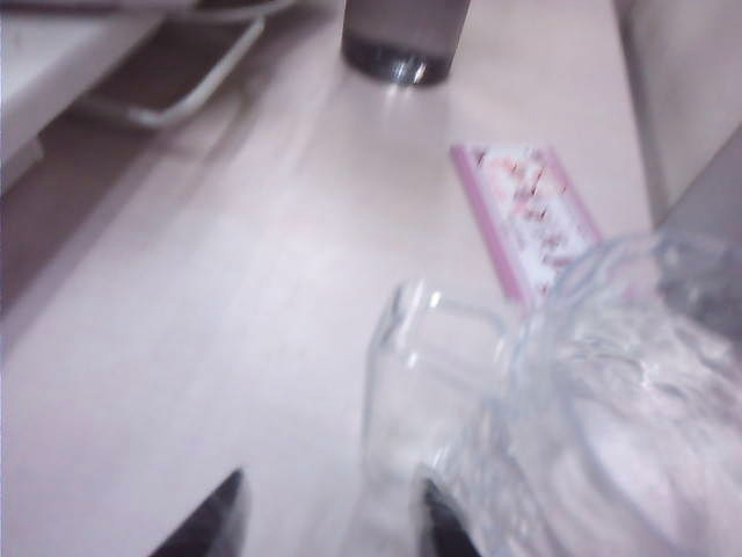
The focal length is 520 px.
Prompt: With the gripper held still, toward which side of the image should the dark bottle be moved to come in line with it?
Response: Left

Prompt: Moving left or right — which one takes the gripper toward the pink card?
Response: Right

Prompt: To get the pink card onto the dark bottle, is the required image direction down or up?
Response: Up

